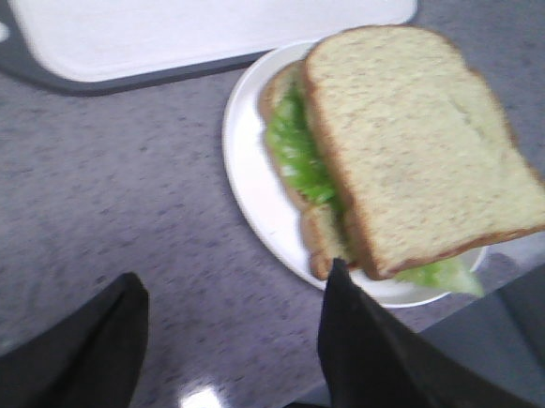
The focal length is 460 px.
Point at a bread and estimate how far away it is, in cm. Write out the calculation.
Location: (413, 141)
Edges: (383, 26), (460, 253)
Apparent size = sqrt((460 - 383)^2 + (253 - 26)^2) = 240 px
Real size: about 13.8 cm
Depth = focal length * real size / apparent size = 460 * 13.8 / 240 = 26.4 cm
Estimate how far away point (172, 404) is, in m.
0.228
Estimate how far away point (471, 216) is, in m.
0.236
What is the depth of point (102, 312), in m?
0.094
